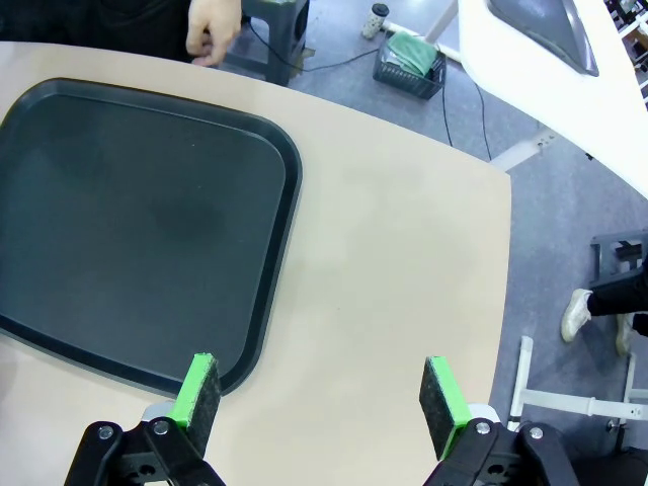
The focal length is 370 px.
[request] What depth does the camera see pixel x=440, y=185 at?
[A] 384 mm
[B] 804 mm
[reply] [A] 384 mm
[request] How far does the camera sit from pixel x=120, y=421?
[A] 171 mm
[B] 265 mm
[reply] [B] 265 mm
[request] Of pixel x=243, y=125 and pixel x=85, y=413, which lies nearer to the camera?
[A] pixel x=85, y=413
[B] pixel x=243, y=125
[reply] [A] pixel x=85, y=413
[request] How far back from the lens is pixel x=246, y=67?
[A] 828 mm
[B] 1193 mm
[reply] [B] 1193 mm
[request] What's the distance from my viewpoint to pixel x=625, y=315?
[A] 241 mm
[B] 750 mm
[C] 425 mm
[D] 1324 mm
[reply] [D] 1324 mm
